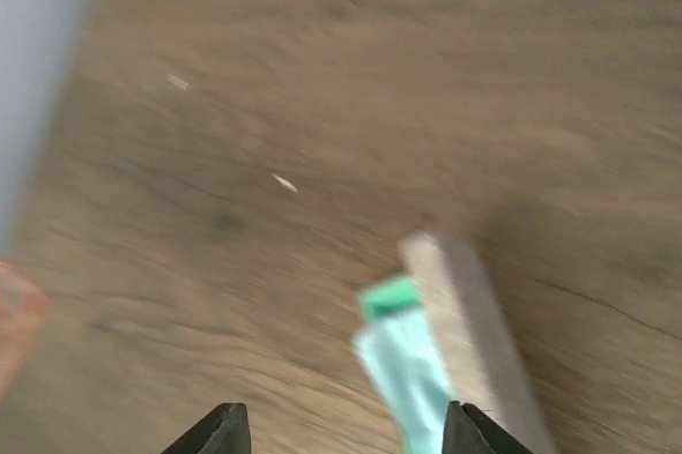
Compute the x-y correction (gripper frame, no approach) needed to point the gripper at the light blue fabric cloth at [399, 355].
1.3 in right, then 3.8 in down
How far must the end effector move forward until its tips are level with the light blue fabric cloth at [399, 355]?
6.3 in
